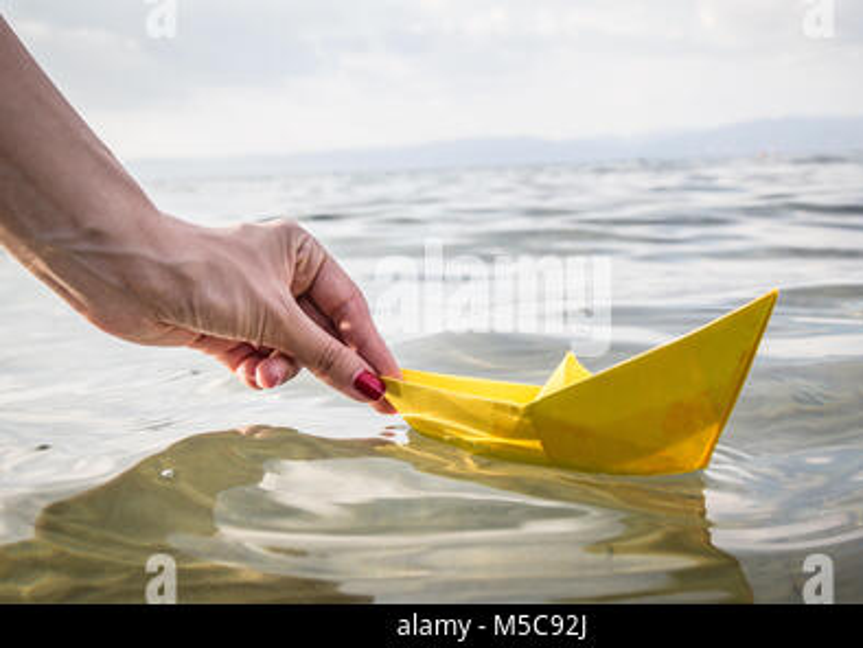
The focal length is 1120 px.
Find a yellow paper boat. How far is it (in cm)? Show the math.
Location: (601, 406)
Edge pixels: (408, 423), (741, 384)
Size in pixels = sqrt((741 - 408)^2 + (423 - 384)^2) = 335 px
Actual size ≈ 16.0 cm
Distance = focal length * actual size / size in pixels = 1120 * 16.0 / 335 = 53.5 cm
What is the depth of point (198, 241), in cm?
51.8
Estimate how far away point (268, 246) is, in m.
0.558
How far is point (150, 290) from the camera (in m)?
0.512
